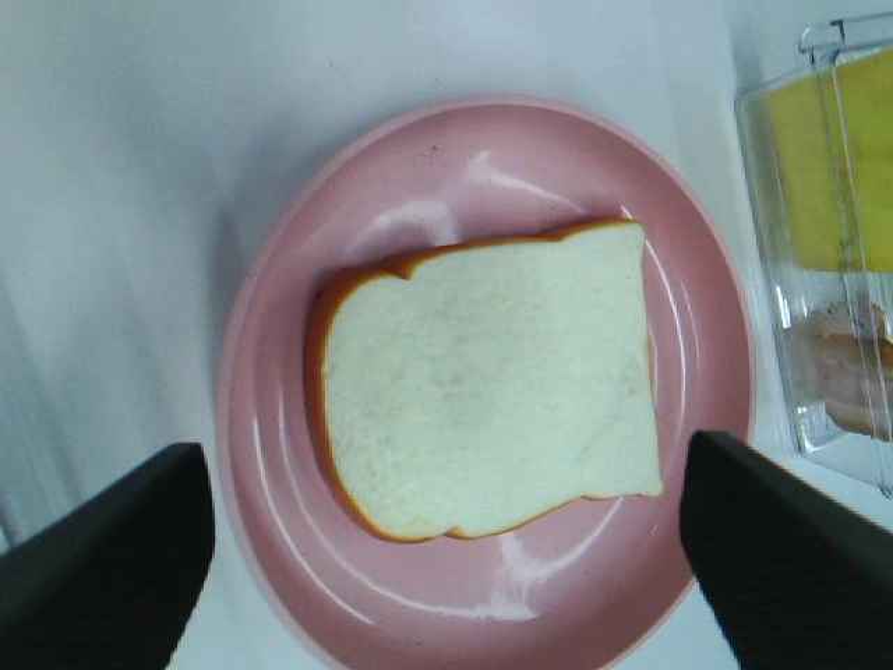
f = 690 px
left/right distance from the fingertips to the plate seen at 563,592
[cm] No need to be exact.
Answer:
5 to the right
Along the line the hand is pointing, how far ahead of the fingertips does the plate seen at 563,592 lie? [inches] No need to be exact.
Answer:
4
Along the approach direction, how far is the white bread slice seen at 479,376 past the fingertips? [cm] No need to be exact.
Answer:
11
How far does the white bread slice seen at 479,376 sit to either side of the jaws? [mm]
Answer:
13 to the right
